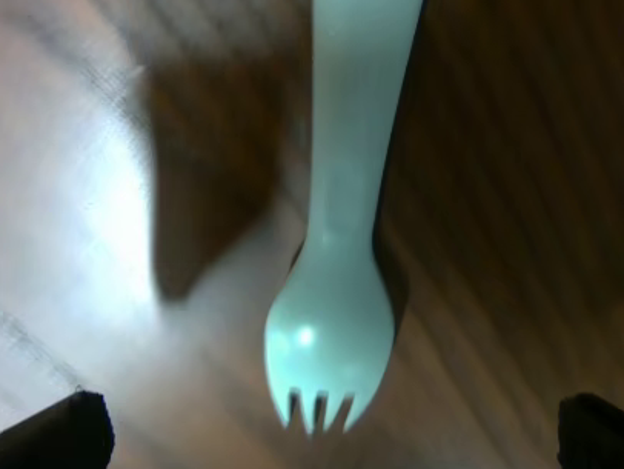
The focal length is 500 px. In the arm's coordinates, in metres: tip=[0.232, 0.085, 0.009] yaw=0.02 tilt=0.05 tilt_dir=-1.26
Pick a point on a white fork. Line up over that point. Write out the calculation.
White fork: at (331, 320)
Where the gripper would land: (321, 370)
Gap right in the image ≈ 0.001 m
Gap up in the image ≈ 0.012 m
Image right, in the arm's axes = (cos(yaw), sin(yaw)) = (cos(0.02), sin(0.02)) = (1.000, 0.020)
Image up, in the arm's axes = (-sin(yaw), cos(yaw)) = (-0.020, 1.000)
Move = gap right × image right + gap up × image up = 0.001 × (1.000, 0.020) + 0.012 × (-0.020, 1.000) = (0.001, 0.012) m
Target = tip + move = (0.232, 0.085) + (0.001, 0.012) = (0.233, 0.097) m
Length of the move = √(0.001² + 0.012²) = 0.012 m
Lined up already (within 0.02 m)? 0.012 < 0.02, so yes
